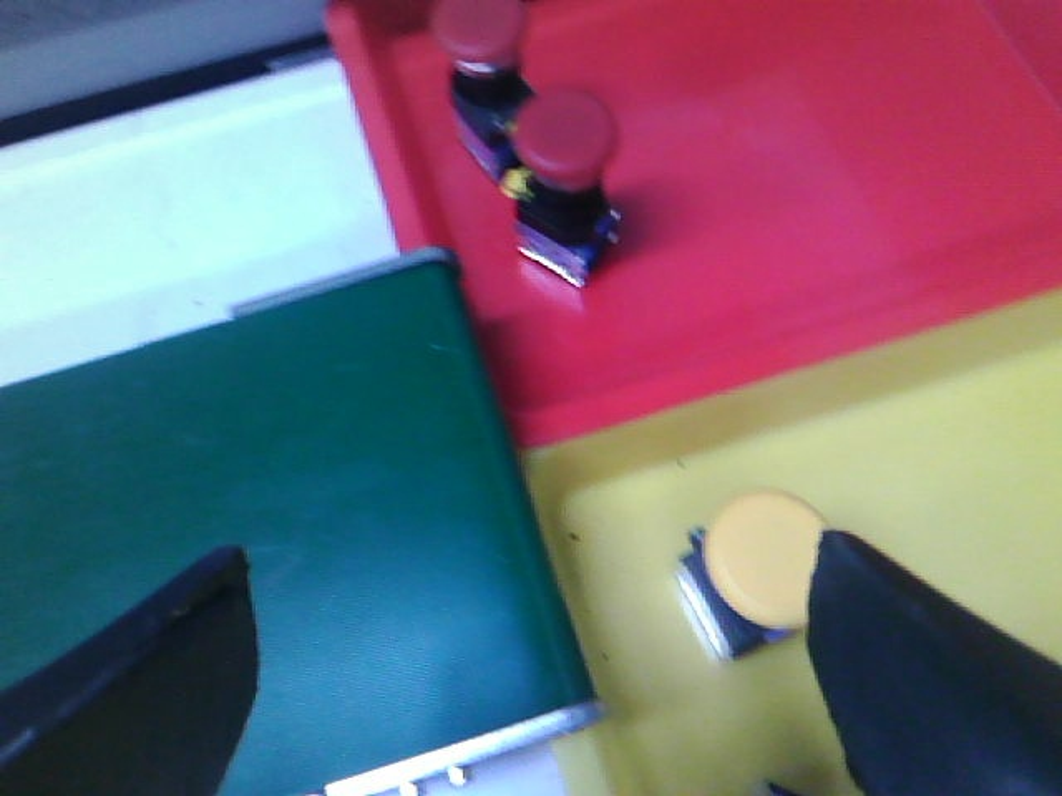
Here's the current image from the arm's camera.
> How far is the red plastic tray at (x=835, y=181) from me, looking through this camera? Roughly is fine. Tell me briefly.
37cm or so.
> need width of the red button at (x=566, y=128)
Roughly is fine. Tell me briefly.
4cm, roughly.
